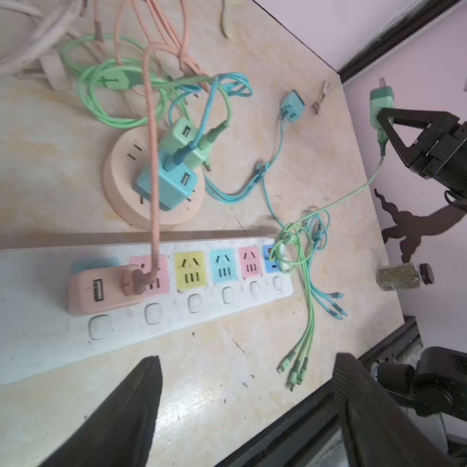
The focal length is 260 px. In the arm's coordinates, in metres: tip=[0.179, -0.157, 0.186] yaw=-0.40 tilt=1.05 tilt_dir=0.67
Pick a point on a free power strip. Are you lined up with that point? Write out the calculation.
Free power strip: pixel (37, 336)
Going straight down, the gripper lands at: (104, 354)
Error right in the picture: about -0.051 m
Error up in the picture: about 0.013 m
Picture right, in the arm's axes = (cos(yaw), sin(yaw)) = (cos(-0.40), sin(-0.40)) = (0.921, -0.389)
Picture up, in the arm's axes = (-sin(yaw), cos(yaw)) = (0.389, 0.921)
Move = error right * picture right + error up * picture up = -0.051 * (0.921, -0.389) + 0.013 * (0.389, 0.921) = (-0.042, 0.032) m
Goal = tip + move = (0.179, -0.157) + (-0.042, 0.032) = (0.137, -0.125) m
Length of the move = sqrt((-0.042)^2 + 0.032^2) = 0.053 m
Lined up (within 0.02 m)? 0.053 >= 0.02, so no
